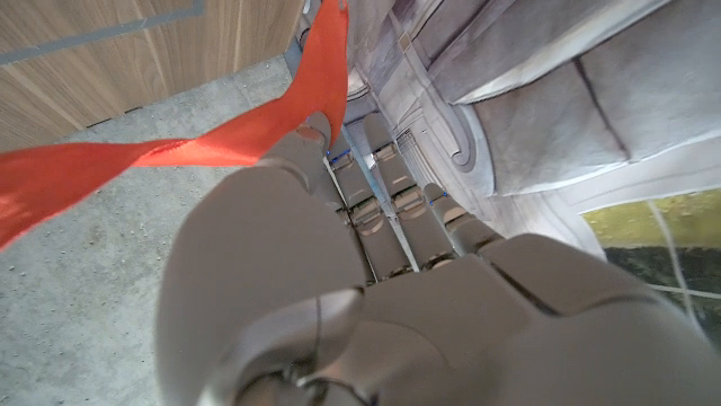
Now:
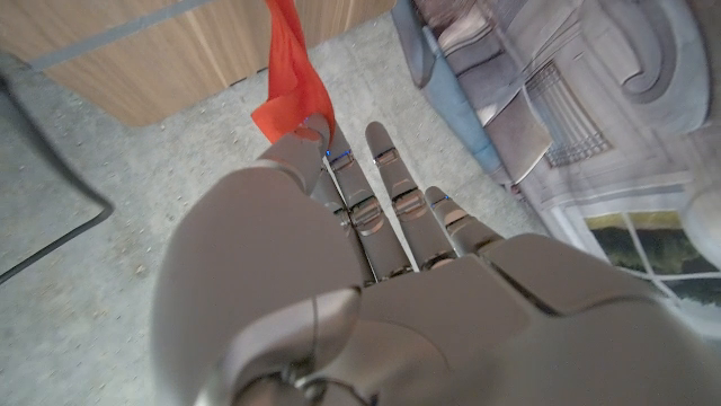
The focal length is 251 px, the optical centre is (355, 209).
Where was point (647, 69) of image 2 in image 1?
[462, 150]
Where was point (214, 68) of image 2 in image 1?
[59, 113]
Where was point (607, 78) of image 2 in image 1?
[442, 151]
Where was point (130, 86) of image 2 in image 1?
out of view
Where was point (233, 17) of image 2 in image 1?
[80, 67]
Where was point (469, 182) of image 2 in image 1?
hidden
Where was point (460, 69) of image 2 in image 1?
[346, 119]
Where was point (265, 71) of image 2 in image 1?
[136, 110]
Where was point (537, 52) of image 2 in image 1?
[400, 120]
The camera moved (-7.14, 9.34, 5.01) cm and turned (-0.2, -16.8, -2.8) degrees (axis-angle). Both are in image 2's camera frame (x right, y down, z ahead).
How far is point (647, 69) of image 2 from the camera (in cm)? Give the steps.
Match in image 1: (462, 150)
Lens distortion: small, but non-square pixels can throw off triangulation
Depth by eye ≈ 36.8 cm
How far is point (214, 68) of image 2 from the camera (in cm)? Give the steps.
Match in image 1: (59, 113)
Lens distortion: small, but non-square pixels can throw off triangulation
Depth by eye ≈ 53.3 cm
